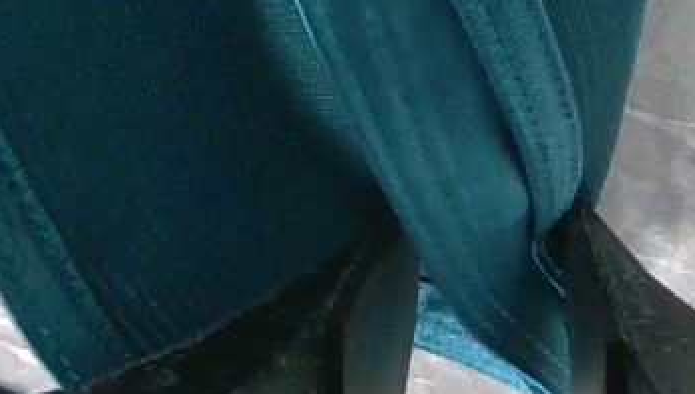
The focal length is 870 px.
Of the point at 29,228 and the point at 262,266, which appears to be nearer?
the point at 29,228

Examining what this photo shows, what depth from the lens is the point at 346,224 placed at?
0.454 feet

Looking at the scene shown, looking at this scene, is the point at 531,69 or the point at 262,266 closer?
the point at 531,69

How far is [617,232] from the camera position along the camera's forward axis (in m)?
0.148

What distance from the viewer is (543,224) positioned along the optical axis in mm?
127

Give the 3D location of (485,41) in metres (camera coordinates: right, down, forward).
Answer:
(0.016, -0.019, 0.103)

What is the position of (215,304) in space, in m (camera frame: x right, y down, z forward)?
(-0.018, 0.015, 0.134)

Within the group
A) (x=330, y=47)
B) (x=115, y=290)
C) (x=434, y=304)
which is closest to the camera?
(x=330, y=47)

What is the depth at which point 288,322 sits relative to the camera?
0.316 feet

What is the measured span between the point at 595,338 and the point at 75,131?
0.226ft

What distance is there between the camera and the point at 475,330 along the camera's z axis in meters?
0.136

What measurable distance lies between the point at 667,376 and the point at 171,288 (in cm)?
7.6

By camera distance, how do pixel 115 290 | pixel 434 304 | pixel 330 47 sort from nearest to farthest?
1. pixel 330 47
2. pixel 115 290
3. pixel 434 304

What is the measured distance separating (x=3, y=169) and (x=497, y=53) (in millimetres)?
60

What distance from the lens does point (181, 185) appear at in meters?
0.126

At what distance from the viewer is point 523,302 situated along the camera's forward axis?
13.5cm

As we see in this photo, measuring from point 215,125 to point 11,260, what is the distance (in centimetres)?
3.0

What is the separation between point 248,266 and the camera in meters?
0.135

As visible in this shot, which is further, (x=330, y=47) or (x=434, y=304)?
(x=434, y=304)

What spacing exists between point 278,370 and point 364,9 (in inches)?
1.58

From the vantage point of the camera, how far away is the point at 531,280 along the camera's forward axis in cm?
13.4

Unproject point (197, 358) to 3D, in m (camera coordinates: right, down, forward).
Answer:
(-0.014, 0.015, 0.088)
